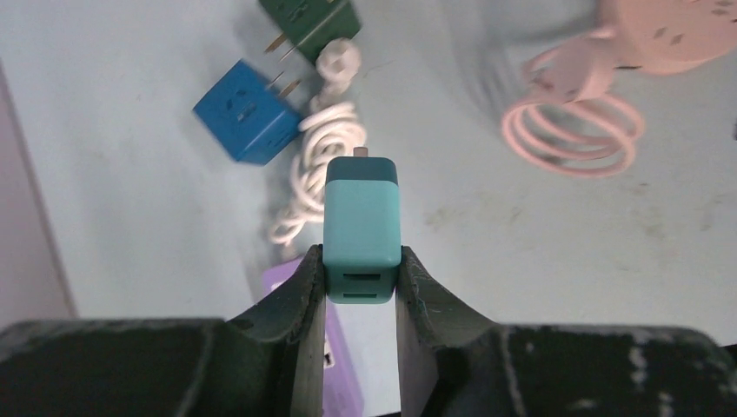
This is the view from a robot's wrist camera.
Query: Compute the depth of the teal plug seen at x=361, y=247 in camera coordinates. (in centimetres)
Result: 12.2
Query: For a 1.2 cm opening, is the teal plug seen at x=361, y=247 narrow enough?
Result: nope
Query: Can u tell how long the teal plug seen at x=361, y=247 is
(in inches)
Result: 2.3
